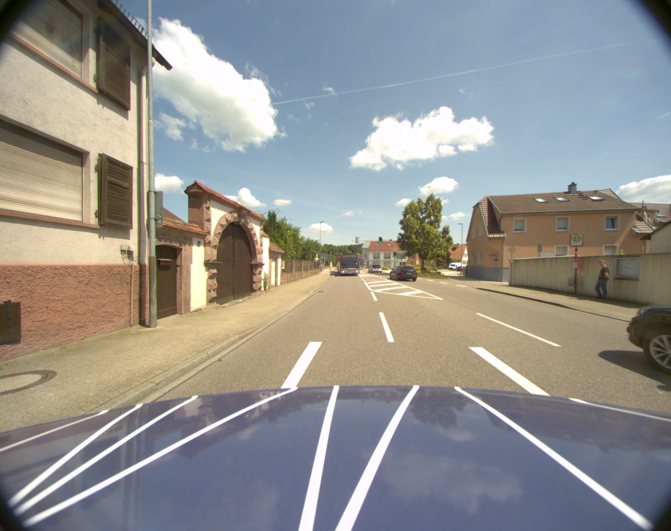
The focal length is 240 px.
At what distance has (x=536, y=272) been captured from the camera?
1523cm

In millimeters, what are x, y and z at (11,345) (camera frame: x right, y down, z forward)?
(-4762, 1131, 3449)

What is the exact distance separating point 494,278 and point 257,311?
2539 cm

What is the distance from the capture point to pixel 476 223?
28680 millimetres

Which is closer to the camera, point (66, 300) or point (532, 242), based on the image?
point (66, 300)

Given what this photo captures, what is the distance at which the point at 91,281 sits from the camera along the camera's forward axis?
178 inches

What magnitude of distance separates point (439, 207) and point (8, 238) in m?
34.1

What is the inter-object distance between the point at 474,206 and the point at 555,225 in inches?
317

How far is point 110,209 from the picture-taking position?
478cm

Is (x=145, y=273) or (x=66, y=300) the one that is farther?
(x=145, y=273)

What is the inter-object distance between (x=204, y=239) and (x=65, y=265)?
364 centimetres

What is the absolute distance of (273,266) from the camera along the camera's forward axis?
1494cm

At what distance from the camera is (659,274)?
27.5 feet

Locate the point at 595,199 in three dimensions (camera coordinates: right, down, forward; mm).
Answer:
(26552, -7029, 24175)

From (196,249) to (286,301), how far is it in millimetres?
4466

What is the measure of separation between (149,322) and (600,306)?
50.6 feet

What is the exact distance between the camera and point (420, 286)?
1755 centimetres

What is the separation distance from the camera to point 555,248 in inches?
909

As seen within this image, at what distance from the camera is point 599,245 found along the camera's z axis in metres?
22.2

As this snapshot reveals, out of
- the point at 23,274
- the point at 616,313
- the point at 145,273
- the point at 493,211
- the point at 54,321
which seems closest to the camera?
the point at 23,274

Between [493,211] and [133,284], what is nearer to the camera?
[133,284]

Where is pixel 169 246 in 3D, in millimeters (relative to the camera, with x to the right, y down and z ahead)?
(-4623, -598, 6496)

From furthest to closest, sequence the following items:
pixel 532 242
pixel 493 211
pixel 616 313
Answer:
1. pixel 493 211
2. pixel 532 242
3. pixel 616 313
